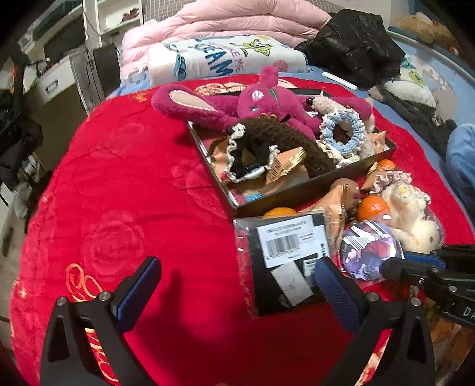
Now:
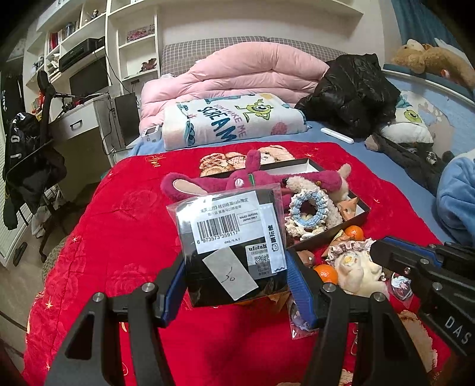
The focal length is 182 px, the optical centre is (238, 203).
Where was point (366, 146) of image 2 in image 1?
[370, 95]
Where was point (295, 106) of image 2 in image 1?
[295, 48]
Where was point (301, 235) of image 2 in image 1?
[339, 161]
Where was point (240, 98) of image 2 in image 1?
[233, 37]
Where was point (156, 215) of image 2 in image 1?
[144, 146]
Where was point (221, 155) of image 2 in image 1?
[219, 85]
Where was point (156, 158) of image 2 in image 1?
[142, 94]
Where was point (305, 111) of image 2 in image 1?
[306, 53]
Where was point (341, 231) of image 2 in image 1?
[376, 163]
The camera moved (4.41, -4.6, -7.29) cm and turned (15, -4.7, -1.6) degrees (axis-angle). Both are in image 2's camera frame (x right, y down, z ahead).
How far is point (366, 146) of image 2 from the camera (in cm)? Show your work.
Same point in image 1: (370, 95)
Lens distortion: too large to triangulate
Depth by eye ≈ 63.0 cm
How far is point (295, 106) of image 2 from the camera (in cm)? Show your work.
Same point in image 1: (295, 48)
Lens distortion: too large to triangulate
Depth by eye ≈ 83.5 cm
